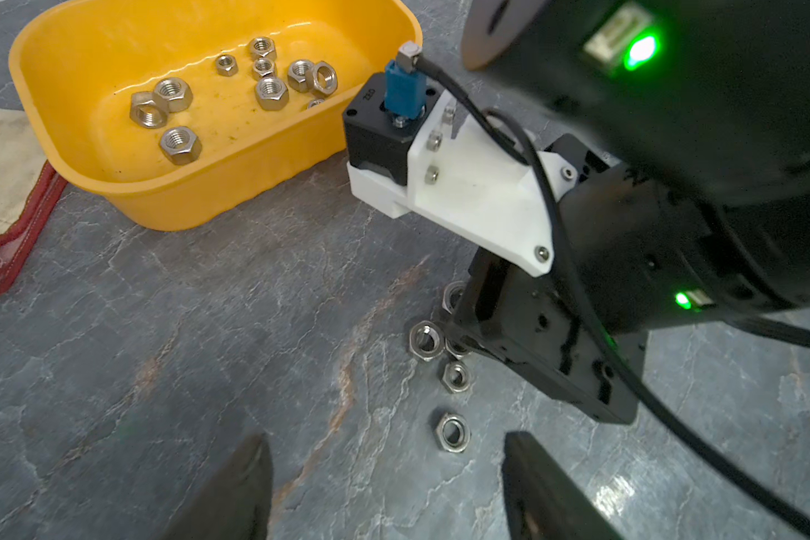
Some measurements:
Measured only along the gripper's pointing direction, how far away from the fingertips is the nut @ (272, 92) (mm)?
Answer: 268
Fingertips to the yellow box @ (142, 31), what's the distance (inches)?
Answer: 12.9
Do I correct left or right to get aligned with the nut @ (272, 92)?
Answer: left
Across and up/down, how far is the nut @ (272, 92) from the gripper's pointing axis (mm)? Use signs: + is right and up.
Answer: -92, 49
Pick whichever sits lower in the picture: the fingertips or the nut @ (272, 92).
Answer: the fingertips
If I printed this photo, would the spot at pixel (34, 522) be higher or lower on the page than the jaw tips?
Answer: lower
